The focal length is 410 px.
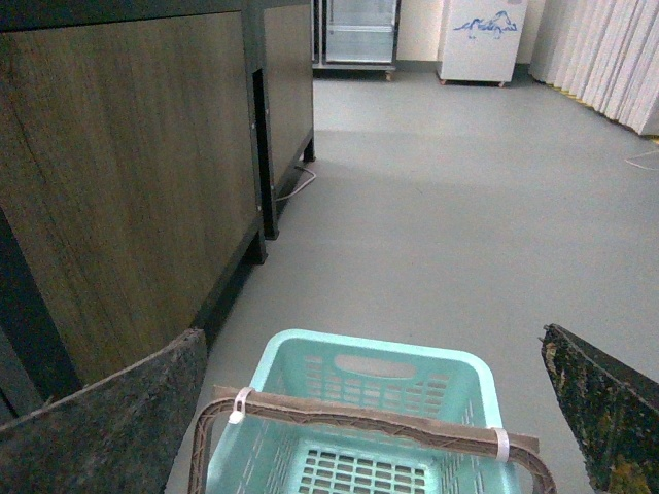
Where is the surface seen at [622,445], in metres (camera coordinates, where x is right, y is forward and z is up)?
(0.055, 0.077, -0.036)

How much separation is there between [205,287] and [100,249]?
29.8cm

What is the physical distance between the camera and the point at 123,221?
46.8cm

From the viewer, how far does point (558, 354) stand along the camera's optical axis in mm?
93

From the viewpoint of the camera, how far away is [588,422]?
0.083 meters

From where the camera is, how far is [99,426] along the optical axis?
0.065m

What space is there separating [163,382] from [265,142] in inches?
36.97

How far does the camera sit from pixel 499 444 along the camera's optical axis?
302 mm

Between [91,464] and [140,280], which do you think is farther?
[140,280]

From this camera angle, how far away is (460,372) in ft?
1.726

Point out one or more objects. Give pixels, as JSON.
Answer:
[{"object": "white cabinet", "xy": [483, 57]}]

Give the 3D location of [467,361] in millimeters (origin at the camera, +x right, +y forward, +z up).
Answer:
(175, 516, -138)

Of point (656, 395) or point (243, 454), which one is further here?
point (243, 454)

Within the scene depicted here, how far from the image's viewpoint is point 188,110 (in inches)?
24.69

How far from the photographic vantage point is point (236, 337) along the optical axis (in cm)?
79.5

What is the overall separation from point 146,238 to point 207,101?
29.3cm

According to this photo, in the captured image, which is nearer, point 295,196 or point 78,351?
point 78,351

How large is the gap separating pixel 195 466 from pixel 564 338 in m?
0.351
